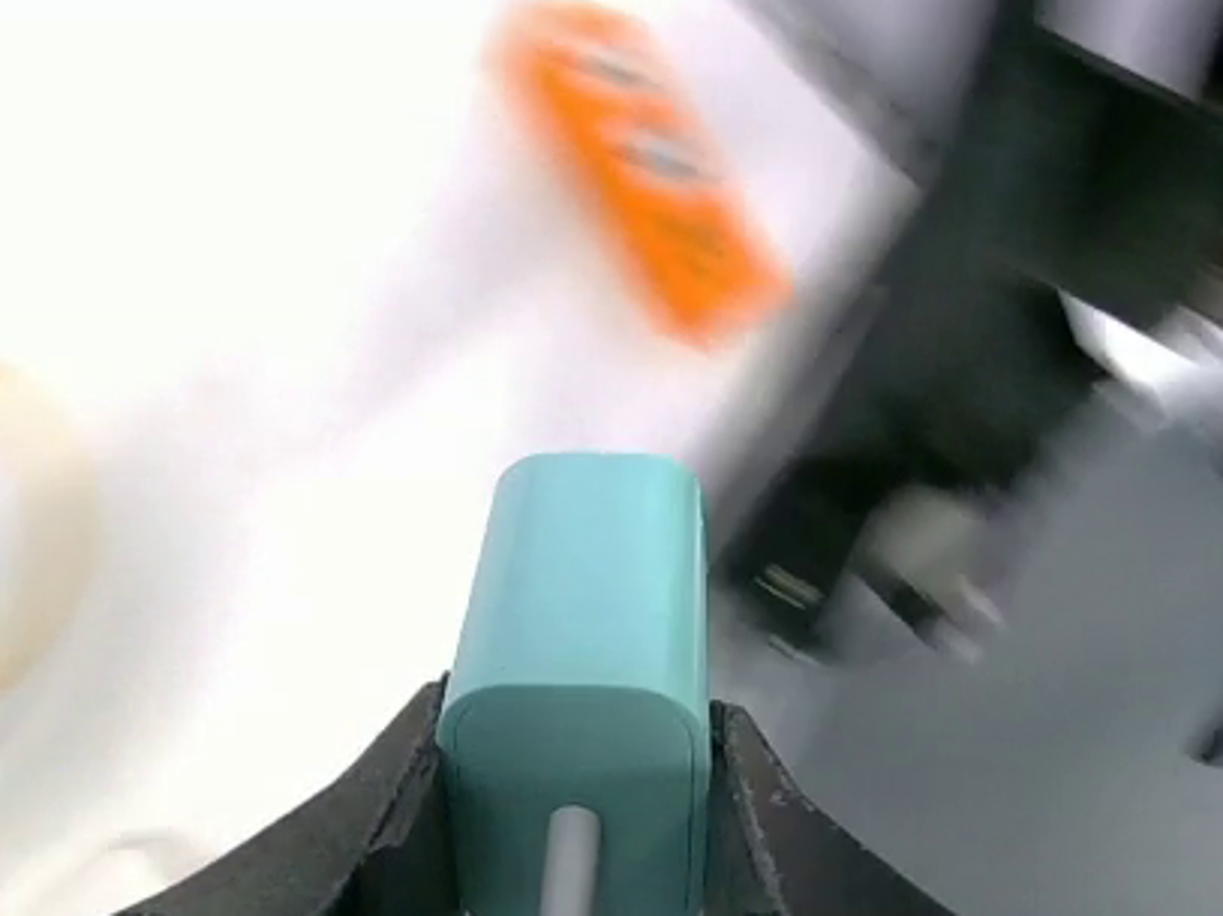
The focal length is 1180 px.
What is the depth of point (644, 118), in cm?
53.6
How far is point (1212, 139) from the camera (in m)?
0.206
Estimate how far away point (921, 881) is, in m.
0.537
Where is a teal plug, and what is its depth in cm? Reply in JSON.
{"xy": [575, 680], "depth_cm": 11.4}
